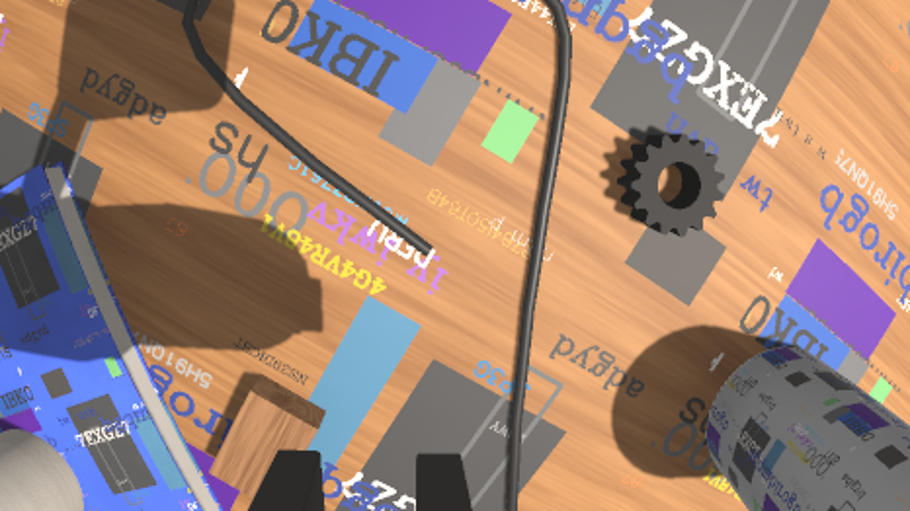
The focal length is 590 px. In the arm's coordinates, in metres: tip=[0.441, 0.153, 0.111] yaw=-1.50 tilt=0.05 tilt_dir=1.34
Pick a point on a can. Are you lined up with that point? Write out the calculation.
Can: pixel (850, 498)
Where the gripper would land: (404, 327)
Gap right in the picture ≈ 0.135 m
Gap up in the picture ≈ -0.018 m
Picture right, in the arm's axes = (cos(yaw), sin(yaw)) = (cos(-1.50), sin(-1.50)) = (0.071, -0.997)
Picture up, in the arm's axes = (-sin(yaw), cos(yaw)) = (0.997, 0.071)
Move = gap right × picture right + gap up × picture up = 0.135 × (0.071, -0.997) + (-0.018) × (0.997, 0.071) = (-0.008, -0.136) m
New position = tip + move = (0.441, 0.153) + (-0.008, -0.136) = (0.433, 0.017) m
Distance to move = √((-0.008)² + (-0.136)²) = 0.136 m
Lined up (within 0.02 m)? 0.136 ≥ 0.02, so no
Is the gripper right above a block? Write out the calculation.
Block: pixel (264, 432)
Where the gripper would land: (404, 327)
Gap right in the picture ≈ -0.055 m
Gap up in the picture ≈ -0.040 m
Picture right, in the arm's axes = (cos(yaw), sin(yaw)) = (cos(-1.50), sin(-1.50)) = (0.071, -0.997)
Picture up, in the arm's axes = (-sin(yaw), cos(yaw)) = (0.997, 0.071)
Move = gap right × picture right + gap up × picture up = -0.055 × (0.071, -0.997) + (-0.040) × (0.997, 0.071) = (-0.044, 0.052) m
New position = tip + move = (0.441, 0.153) + (-0.044, 0.052) = (0.397, 0.205) m
Distance to move = √((-0.044)² + 0.052²) = 0.068 m
Lined up (within 0.02 m)? 0.068 ≥ 0.02, so no
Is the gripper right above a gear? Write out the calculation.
Gear: pixel (690, 192)
Where the gripper would land: (404, 327)
Gap right in the picture ≈ 0.104 m
Gap up in the picture ≈ 0.057 m
Picture right, in the arm's axes = (cos(yaw), sin(yaw)) = (cos(-1.50), sin(-1.50)) = (0.071, -0.997)
Picture up, in the arm's axes = (-sin(yaw), cos(yaw)) = (0.997, 0.071)
Move = gap right × picture right + gap up × picture up = 0.104 × (0.071, -0.997) + 0.057 × (0.997, 0.071) = (0.064, -0.100) m
New position = tip + move = (0.441, 0.153) + (0.064, -0.100) = (0.505, 0.053) m
Distance to move = √(0.064² + (-0.100)²) = 0.119 m
Lined up (within 0.02 m)? 0.119 ≥ 0.02, so no
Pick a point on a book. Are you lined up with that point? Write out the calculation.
Book: pixel (57, 377)
Where the gripper would land: (404, 327)
Gap right in the picture ≈ -0.153 m
Gap up in the picture ≈ -0.023 m
Picture right, in the arm's axes = (cos(yaw), sin(yaw)) = (cos(-1.50), sin(-1.50)) = (0.071, -0.997)
Picture up, in the arm's axes = (-sin(yaw), cos(yaw)) = (0.997, 0.071)
Move = gap right × picture right + gap up × picture up = -0.153 × (0.071, -0.997) + (-0.023) × (0.997, 0.071) = (-0.034, 0.151) m
New position = tip + move = (0.441, 0.153) + (-0.034, 0.151) = (0.407, 0.304) m
Distance to move = √((-0.034)² + 0.151²) = 0.155 m
Lined up (within 0.02 m)? 0.155 ≥ 0.02, so no
